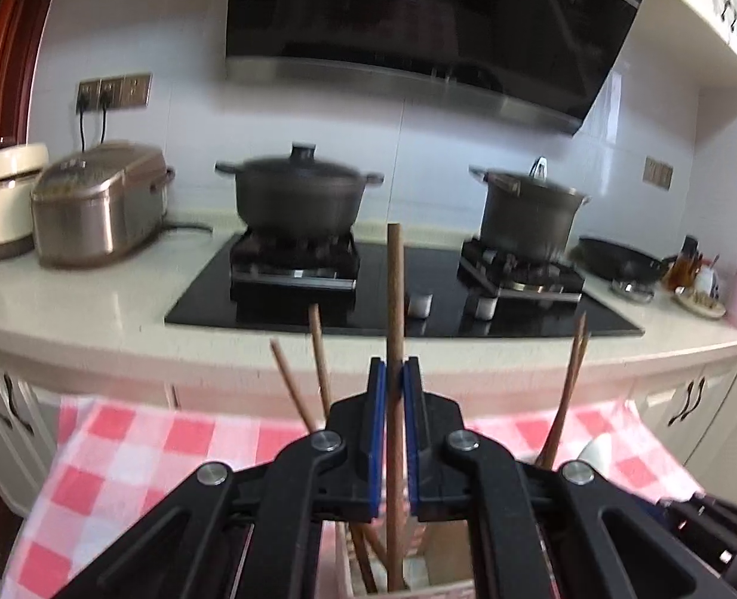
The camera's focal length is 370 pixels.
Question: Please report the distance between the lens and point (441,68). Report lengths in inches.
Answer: around 26.8 in

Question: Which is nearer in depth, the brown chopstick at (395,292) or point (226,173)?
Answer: the brown chopstick at (395,292)

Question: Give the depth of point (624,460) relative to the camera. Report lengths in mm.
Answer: around 380 mm

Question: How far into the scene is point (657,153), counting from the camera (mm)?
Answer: around 937 mm

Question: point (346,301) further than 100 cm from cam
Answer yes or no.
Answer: no

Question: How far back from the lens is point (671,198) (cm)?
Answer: around 101.1 cm

